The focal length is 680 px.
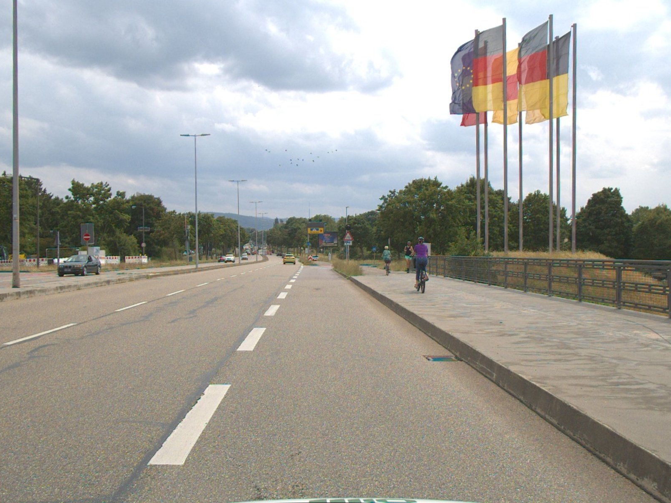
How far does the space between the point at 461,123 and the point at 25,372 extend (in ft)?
190

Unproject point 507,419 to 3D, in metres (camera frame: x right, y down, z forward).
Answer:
(1.66, 1.55, 6.59)

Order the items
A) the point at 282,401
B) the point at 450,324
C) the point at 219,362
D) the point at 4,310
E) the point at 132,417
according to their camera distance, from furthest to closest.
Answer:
the point at 4,310 → the point at 450,324 → the point at 219,362 → the point at 282,401 → the point at 132,417

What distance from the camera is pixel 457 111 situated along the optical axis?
196 feet

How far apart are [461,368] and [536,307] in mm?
7154

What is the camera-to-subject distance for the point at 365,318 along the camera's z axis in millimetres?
15911

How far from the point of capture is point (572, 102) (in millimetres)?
57976

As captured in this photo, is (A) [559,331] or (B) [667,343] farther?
(A) [559,331]

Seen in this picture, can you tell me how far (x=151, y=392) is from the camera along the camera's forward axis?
291 inches

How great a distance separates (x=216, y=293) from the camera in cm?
2306

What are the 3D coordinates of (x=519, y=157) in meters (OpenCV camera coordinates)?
(17.26, -8.35, 63.59)

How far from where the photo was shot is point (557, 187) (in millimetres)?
61458

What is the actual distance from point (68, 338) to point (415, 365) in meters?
6.02

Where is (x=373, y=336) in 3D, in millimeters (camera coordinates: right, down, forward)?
(711, 1492, 12525)

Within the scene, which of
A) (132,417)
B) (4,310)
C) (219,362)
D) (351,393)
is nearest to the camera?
(132,417)

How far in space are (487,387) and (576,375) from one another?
103 centimetres

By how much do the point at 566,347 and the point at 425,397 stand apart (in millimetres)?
3097

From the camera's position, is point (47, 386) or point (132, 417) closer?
point (132, 417)

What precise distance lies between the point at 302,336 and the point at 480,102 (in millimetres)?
47954

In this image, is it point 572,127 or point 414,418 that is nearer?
point 414,418

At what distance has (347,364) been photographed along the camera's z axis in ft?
31.3

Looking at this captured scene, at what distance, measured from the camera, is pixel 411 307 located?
16.4m

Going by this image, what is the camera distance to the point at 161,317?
49.7ft
